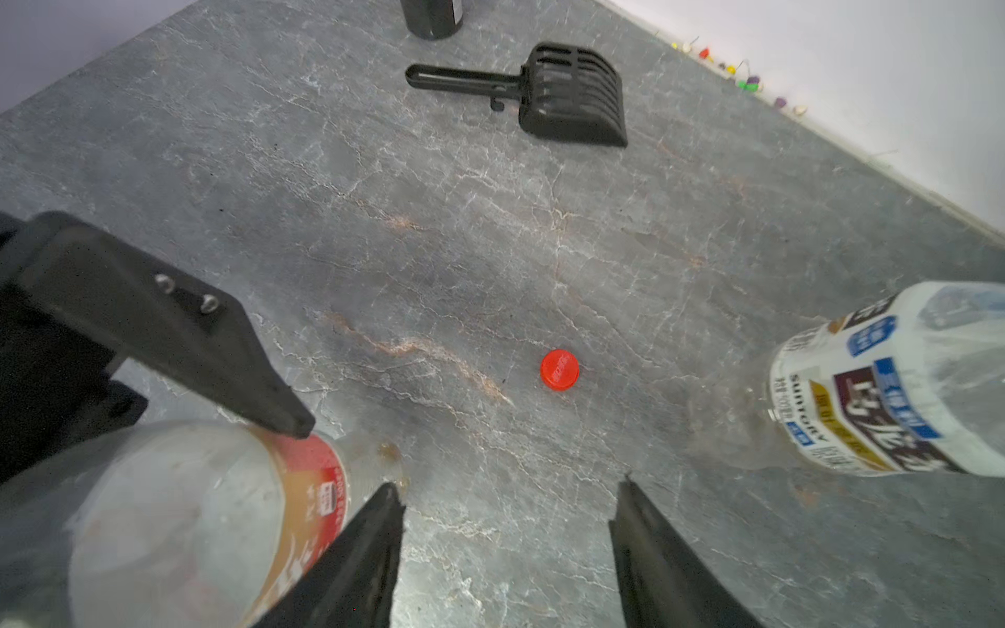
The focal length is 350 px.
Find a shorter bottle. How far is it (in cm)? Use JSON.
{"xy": [877, 395], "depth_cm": 13.4}
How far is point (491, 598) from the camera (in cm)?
23.3
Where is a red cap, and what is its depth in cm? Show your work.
Pixel: (560, 367)
Opposite edges: (547, 384), (573, 354)
Size in pixels = sqrt((573 - 547)^2 + (384 - 354)^2) = 40 px
Actual size: about 3.0 cm
Depth = focal length * actual size / size in pixels = 350 * 3.0 / 40 = 26.2 cm
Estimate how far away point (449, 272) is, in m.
0.311
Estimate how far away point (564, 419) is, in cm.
27.0
